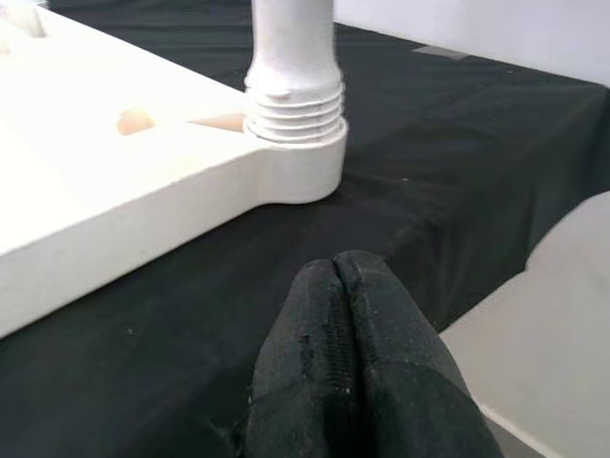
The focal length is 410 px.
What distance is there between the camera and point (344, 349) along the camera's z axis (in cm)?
6.4

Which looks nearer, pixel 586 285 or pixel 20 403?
pixel 20 403

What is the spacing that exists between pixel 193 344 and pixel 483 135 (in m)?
0.280

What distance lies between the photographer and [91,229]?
0.569 feet

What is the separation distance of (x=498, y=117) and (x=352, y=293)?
0.346 meters

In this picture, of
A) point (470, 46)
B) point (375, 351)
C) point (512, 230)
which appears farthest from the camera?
point (470, 46)

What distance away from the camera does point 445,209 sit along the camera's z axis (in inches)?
9.71

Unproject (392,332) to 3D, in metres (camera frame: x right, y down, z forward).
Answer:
(0.014, 0.017, 0.066)

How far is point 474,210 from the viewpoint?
10.26 inches

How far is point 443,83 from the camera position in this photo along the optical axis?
42.7 cm

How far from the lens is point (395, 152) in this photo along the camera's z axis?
30.1 centimetres

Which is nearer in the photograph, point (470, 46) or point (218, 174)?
point (218, 174)

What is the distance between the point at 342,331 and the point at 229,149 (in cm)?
17.4

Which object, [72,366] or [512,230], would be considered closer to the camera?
[72,366]

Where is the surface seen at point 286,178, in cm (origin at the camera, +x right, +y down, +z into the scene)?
(-1.1, -2.9, 23.1)

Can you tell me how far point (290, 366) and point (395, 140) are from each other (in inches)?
11.08

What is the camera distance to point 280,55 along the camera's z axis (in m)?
0.207

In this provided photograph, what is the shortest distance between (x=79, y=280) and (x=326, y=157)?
140 mm

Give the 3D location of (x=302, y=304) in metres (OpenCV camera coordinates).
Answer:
(0.000, 0.014, 0.073)

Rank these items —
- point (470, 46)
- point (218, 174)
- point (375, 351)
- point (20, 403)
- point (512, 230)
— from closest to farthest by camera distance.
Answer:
point (375, 351) < point (20, 403) < point (218, 174) < point (512, 230) < point (470, 46)

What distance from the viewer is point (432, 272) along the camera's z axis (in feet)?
0.797

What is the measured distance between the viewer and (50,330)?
17.1 centimetres

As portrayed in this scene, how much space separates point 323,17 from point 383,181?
0.107 metres
